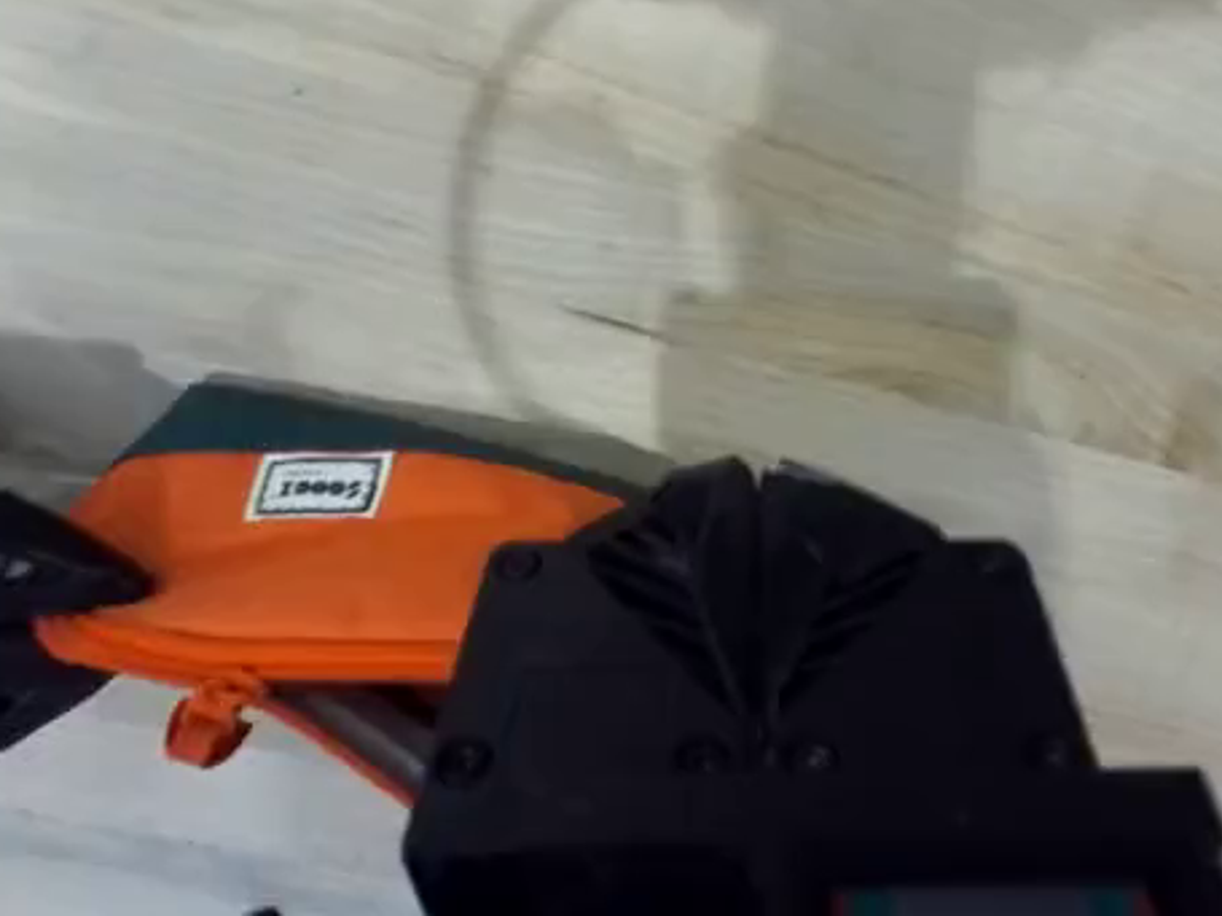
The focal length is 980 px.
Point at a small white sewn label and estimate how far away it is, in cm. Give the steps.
Position in the image: (315, 484)
Edges: (253, 487), (384, 484)
Size in the image = sqrt((384 - 253)**2 + (487 - 484)**2) = 131 px
Physical size ~ 3.6 cm
Depth = focal length * physical size / size in the image = 980 * 3.6 / 131 = 26.9 cm
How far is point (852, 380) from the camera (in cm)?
30.8
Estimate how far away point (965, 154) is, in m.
0.29
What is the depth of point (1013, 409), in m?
0.31
